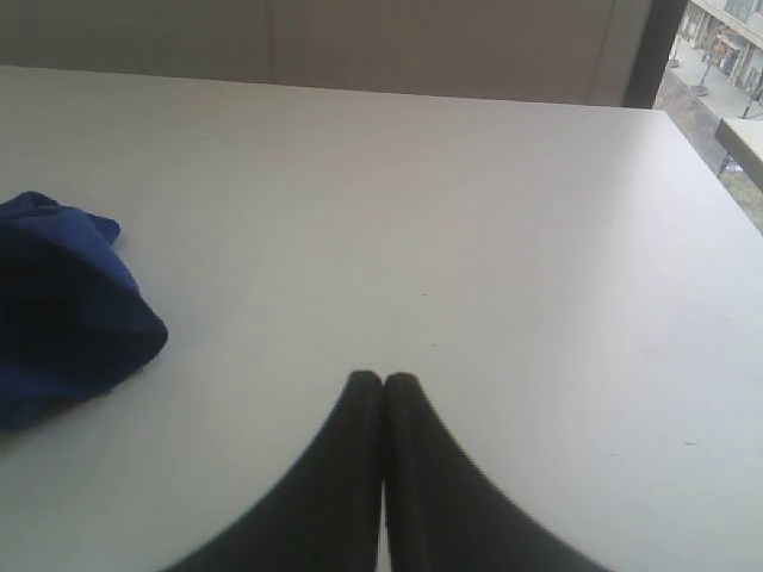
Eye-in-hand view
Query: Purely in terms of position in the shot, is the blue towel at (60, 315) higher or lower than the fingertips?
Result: higher
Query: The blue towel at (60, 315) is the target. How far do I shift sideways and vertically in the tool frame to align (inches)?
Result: left: 6.7 in, down: 2.6 in
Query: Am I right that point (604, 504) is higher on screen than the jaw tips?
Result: no
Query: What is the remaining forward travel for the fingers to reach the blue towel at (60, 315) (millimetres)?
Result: 190 mm
